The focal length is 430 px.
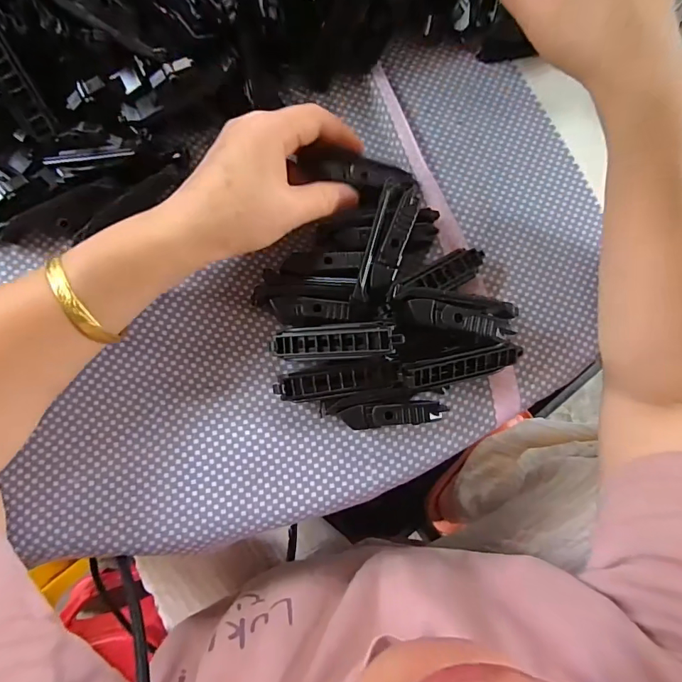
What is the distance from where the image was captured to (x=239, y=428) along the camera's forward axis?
0.876 ft

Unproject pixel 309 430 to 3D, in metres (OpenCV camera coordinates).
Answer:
(-0.020, 0.056, 0.269)

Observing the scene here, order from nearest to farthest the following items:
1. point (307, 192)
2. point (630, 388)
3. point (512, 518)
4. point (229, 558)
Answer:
1. point (307, 192)
2. point (630, 388)
3. point (229, 558)
4. point (512, 518)

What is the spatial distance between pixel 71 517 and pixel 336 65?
33.6cm

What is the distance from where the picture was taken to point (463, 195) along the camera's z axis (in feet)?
0.985

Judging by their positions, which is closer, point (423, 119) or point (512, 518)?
point (423, 119)

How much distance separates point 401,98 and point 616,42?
5.28 inches

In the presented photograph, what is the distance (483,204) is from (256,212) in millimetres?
166

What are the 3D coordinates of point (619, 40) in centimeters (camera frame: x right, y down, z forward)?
(14.2, -15.3, 21.7)

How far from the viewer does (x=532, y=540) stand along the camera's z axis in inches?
16.03

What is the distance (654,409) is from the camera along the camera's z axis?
262mm

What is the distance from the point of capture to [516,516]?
0.439 metres

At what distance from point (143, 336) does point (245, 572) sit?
0.218 m

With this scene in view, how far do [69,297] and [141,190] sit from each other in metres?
0.093

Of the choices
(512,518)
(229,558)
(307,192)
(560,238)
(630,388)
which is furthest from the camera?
(512,518)

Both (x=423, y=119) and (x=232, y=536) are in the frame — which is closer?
(x=232, y=536)

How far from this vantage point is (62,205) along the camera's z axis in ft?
0.868

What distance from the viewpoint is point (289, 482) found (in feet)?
0.870

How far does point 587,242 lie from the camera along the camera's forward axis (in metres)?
0.303

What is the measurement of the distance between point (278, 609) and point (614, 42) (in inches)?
14.55

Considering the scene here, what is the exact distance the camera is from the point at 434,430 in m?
0.277

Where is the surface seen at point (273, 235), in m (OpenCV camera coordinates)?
(-0.037, -0.058, 0.234)

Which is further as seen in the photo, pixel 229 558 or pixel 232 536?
pixel 229 558
